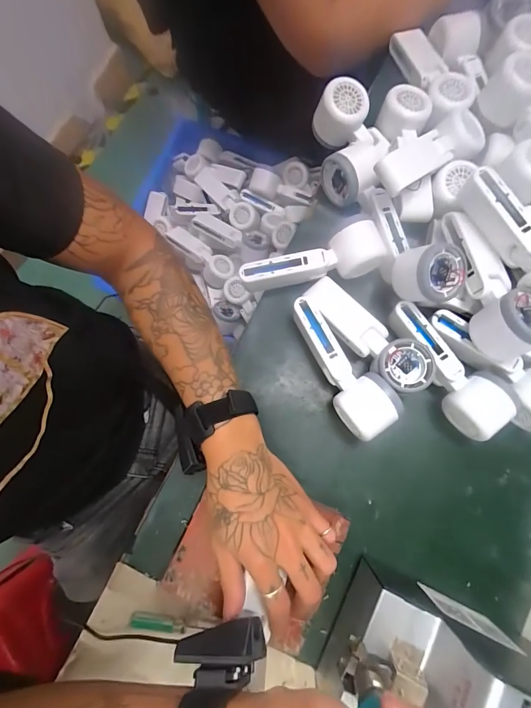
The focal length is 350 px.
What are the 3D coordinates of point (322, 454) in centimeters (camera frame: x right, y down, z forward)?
(6.6, 11.4, 38.6)

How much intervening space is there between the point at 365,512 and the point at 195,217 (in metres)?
0.60

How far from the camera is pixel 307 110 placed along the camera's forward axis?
25.71 inches

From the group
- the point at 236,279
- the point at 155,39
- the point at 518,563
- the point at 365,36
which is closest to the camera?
the point at 518,563

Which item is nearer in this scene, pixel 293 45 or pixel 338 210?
pixel 338 210

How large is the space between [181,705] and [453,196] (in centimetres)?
52.4

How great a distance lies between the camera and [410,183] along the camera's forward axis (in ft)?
1.20

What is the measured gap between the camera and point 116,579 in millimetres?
362

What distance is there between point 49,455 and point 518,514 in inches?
19.20

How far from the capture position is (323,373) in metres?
0.39

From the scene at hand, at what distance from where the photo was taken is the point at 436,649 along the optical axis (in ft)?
0.89

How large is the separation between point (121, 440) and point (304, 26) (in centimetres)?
61.0

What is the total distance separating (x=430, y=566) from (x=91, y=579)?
440mm

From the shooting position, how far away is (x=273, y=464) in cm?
33.1

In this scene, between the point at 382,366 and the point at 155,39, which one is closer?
the point at 382,366

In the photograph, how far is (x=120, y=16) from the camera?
1.09 m

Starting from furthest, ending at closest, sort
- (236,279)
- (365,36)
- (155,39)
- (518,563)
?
(155,39) > (236,279) > (365,36) > (518,563)

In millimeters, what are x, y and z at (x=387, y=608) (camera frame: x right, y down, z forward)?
(104, 217, 286)

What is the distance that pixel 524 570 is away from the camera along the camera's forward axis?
34.1cm

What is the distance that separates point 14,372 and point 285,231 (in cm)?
50.5

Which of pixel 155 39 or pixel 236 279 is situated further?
pixel 155 39

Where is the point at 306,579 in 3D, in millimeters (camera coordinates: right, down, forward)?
(35, 187, 279)

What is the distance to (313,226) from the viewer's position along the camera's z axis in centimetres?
41.1
